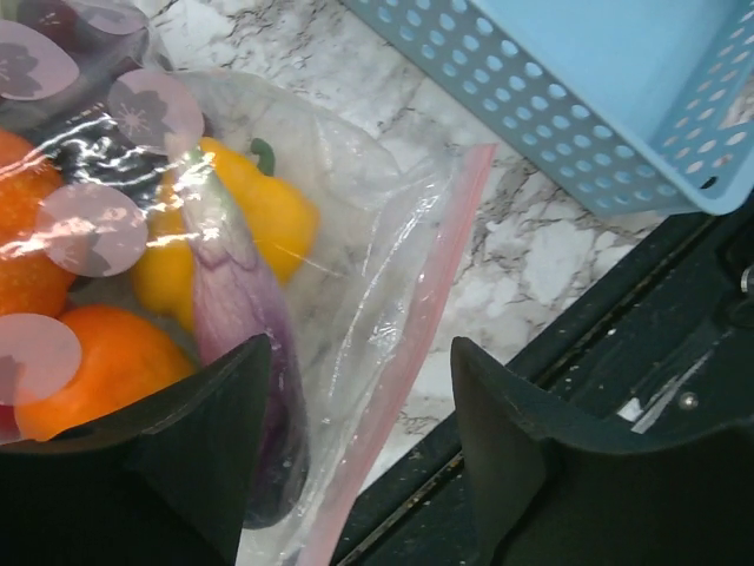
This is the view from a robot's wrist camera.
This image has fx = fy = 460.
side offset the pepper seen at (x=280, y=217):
3.4 centimetres left
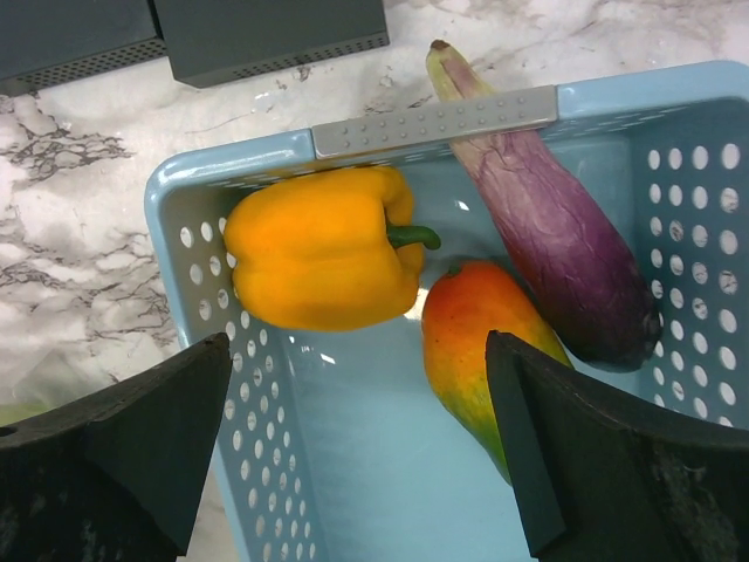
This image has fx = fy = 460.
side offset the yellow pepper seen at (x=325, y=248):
1.4 centimetres left
